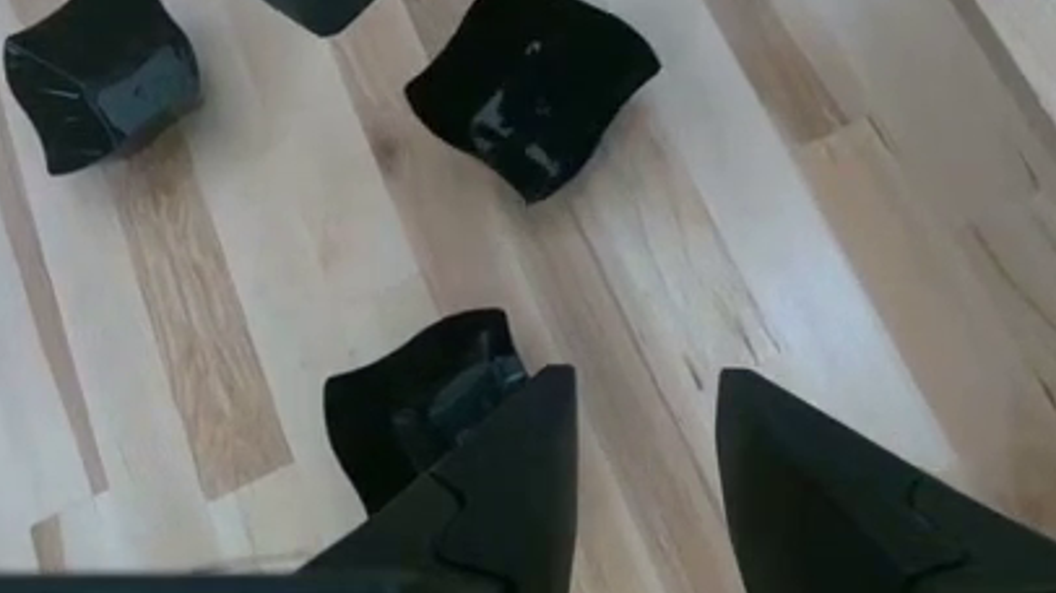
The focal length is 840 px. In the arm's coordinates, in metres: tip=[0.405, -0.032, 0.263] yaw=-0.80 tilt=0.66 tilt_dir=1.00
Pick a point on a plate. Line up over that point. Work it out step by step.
Plate: pixel (417, 404)
Spot straight below the gripper: (705, 477)
Gap right in the image ~ -0.121 m
Gap up in the image ~ 0.030 m
Image right, in the arm's axes = (cos(yaw), sin(yaw)) = (cos(-0.80), sin(-0.80)) = (0.697, -0.717)
Image up, in the arm's axes = (-sin(yaw), cos(yaw)) = (0.717, 0.697)
Move = gap right * image right + gap up * image up = -0.121 * (0.697, -0.717) + 0.030 * (0.717, 0.697) = (-0.063, 0.108) m
Goal = tip + move = (0.405, -0.032) + (-0.063, 0.108) = (0.342, 0.076) m
Length of the move = sqrt((-0.063)**2 + 0.108**2) = 0.125 m
Already lined up (within 0.02 m)? 0.125 >= 0.02, so no
